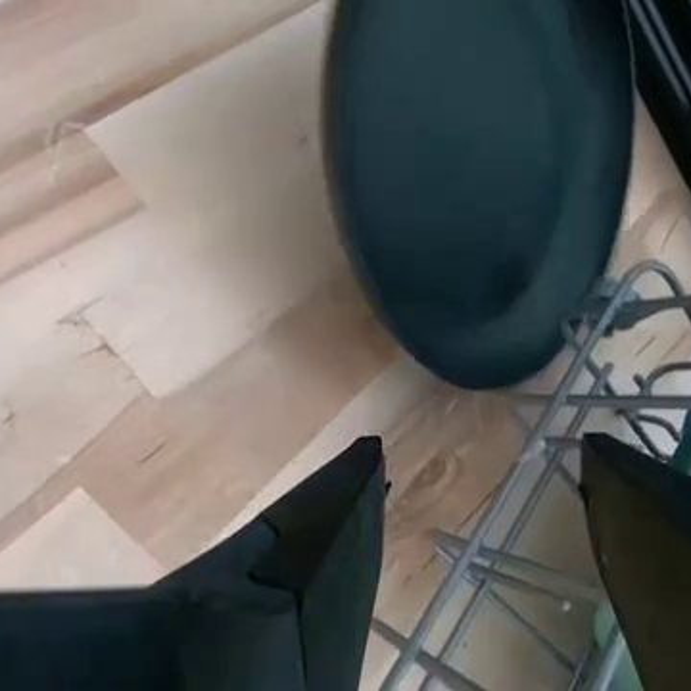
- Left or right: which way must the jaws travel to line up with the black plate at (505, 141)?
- Right.
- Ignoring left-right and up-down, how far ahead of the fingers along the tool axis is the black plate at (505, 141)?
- Approximately 7.5 in.
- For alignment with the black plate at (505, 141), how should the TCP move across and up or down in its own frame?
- 1.1 in to the right / 1.8 in up.
